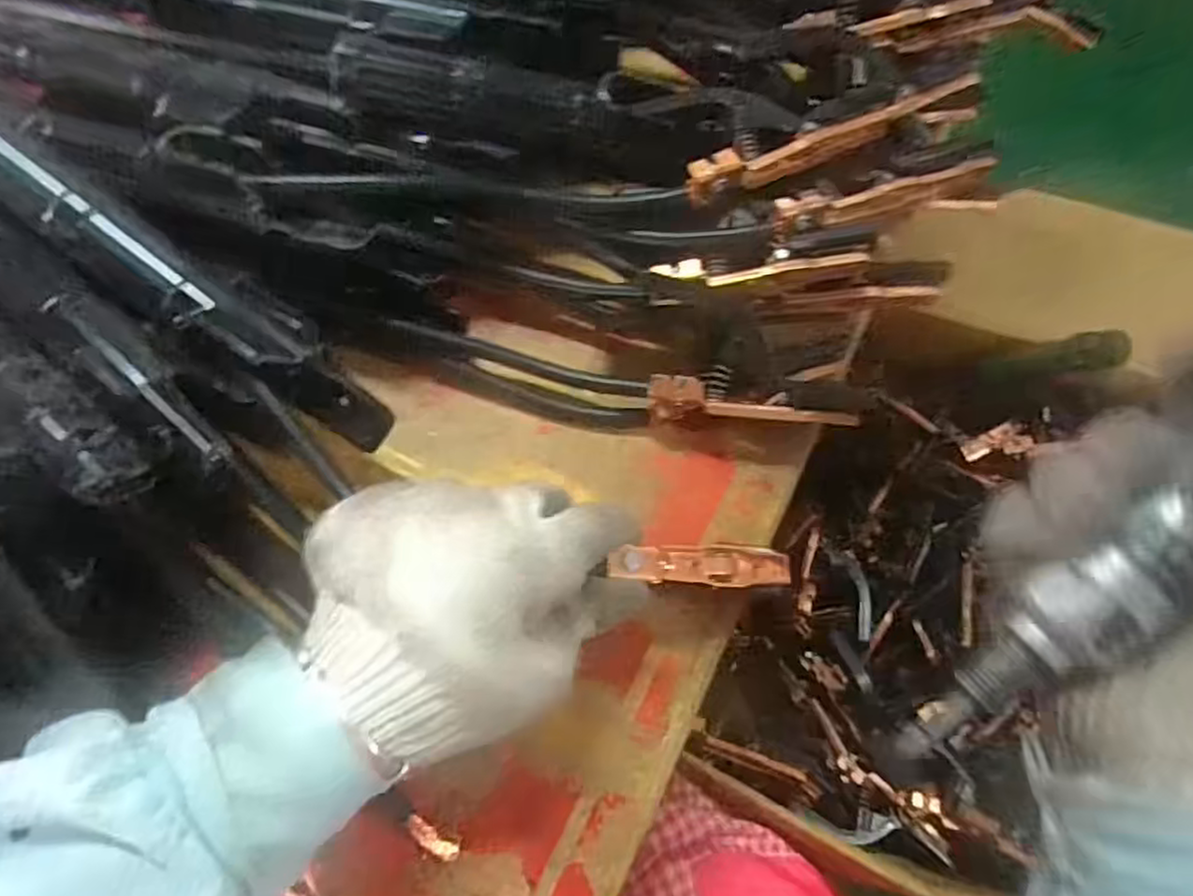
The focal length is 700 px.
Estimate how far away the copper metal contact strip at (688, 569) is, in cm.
29.2
